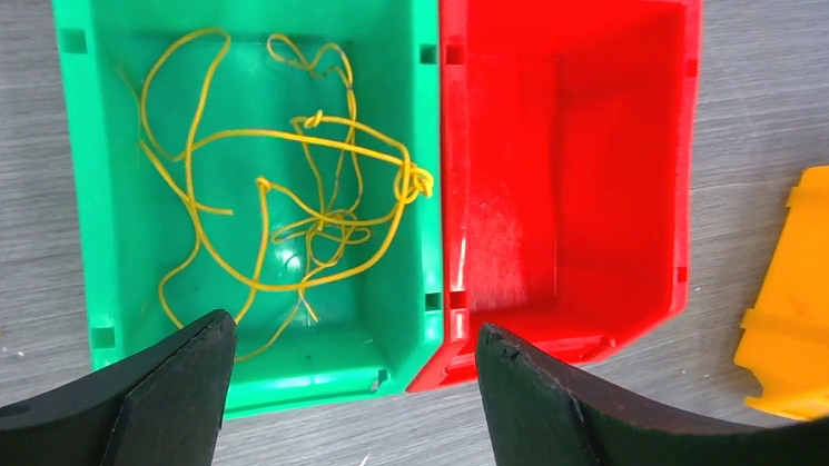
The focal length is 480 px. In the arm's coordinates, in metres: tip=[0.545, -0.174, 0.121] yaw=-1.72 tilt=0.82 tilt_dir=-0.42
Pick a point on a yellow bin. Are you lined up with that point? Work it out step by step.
Yellow bin: at (788, 341)
Going straight down, the gripper lands at: (305, 289)
Offset right in the picture ≈ 0.306 m
Offset up in the picture ≈ -0.042 m
Picture right, in the arm's axes = (cos(yaw), sin(yaw)) = (cos(-1.72), sin(-1.72)) = (-0.149, -0.989)
Picture up, in the arm's axes = (-sin(yaw), cos(yaw)) = (0.989, -0.149)
Move = offset right × picture right + offset up × picture up = 0.306 × (-0.149, -0.989) + (-0.042) × (0.989, -0.149) = (-0.087, -0.296) m
New position = tip + move = (0.545, -0.174) + (-0.087, -0.296) = (0.458, -0.470) m
Length of the move = √((-0.087)² + (-0.296)²) = 0.309 m
Lined up (within 0.02 m)? 0.309 ≥ 0.02, so no
